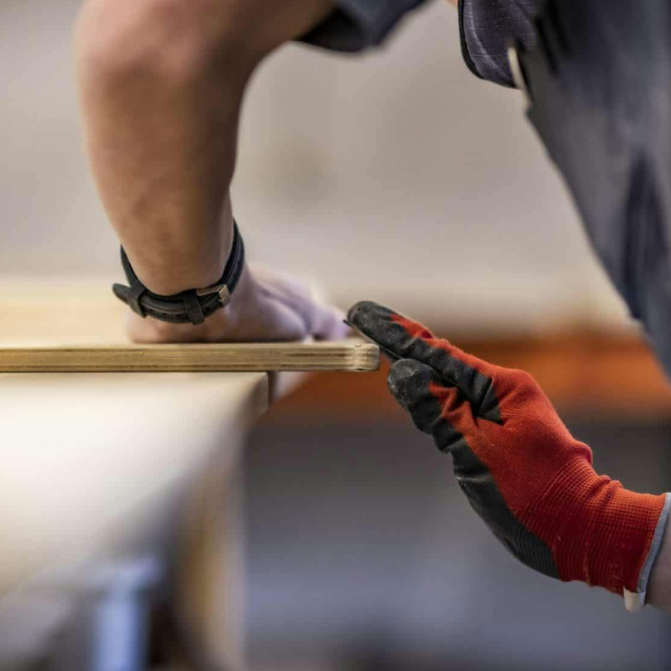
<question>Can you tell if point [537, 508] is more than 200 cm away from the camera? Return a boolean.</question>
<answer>False</answer>
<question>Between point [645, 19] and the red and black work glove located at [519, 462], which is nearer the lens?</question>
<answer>Going with point [645, 19].</answer>
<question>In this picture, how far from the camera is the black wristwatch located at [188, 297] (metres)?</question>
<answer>Estimated at 0.712 m.</answer>
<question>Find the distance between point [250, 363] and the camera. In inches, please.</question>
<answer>Maybe 28.9 in.</answer>
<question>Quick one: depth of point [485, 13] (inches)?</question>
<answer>It's 28.0 in away.</answer>
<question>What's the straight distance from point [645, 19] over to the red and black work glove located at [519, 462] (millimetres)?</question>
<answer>~265 mm</answer>
